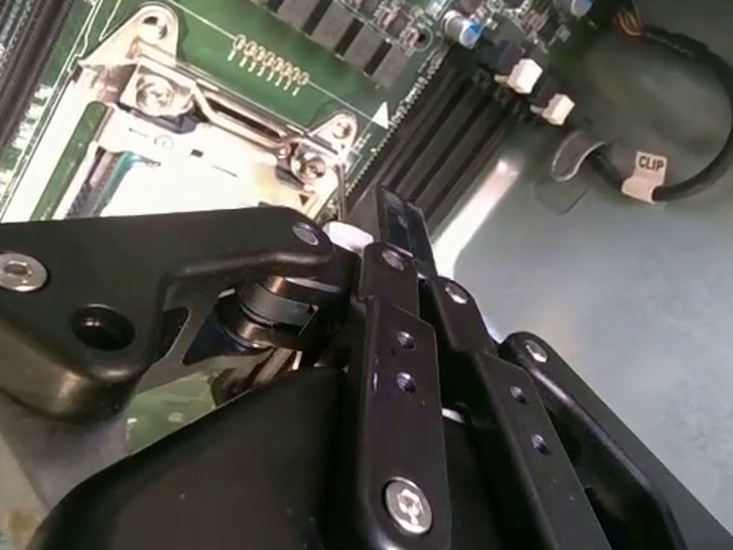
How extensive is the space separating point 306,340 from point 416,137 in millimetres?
83

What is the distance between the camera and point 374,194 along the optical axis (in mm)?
152

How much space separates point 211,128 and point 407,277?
0.06 metres

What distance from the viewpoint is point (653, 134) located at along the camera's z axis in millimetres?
165

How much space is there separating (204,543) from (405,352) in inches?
1.66

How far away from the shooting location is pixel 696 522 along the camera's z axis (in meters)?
0.09

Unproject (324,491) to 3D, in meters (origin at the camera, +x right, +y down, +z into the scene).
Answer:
(-0.005, 0.025, 0.069)

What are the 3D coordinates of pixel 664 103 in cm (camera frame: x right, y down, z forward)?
(8.5, -4.9, 16.4)

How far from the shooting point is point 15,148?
4.97 inches

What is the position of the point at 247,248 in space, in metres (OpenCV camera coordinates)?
(-0.020, -0.004, 0.097)

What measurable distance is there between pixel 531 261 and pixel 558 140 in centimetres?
4.1

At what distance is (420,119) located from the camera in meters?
0.17

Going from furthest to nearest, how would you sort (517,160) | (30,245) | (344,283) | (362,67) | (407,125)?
(517,160) > (407,125) > (362,67) > (344,283) > (30,245)

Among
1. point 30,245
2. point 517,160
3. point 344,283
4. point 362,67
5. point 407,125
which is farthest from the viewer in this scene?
point 517,160

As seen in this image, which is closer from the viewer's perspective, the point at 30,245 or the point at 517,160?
the point at 30,245

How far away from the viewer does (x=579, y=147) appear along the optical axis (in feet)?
0.59

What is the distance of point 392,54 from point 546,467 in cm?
10.7

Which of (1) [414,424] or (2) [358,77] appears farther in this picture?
(2) [358,77]

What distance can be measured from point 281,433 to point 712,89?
149 millimetres

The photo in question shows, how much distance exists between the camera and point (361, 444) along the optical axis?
0.07 meters

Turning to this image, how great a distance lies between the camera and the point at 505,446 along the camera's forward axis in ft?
0.27

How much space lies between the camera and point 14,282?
2.65 inches

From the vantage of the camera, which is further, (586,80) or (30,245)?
(586,80)
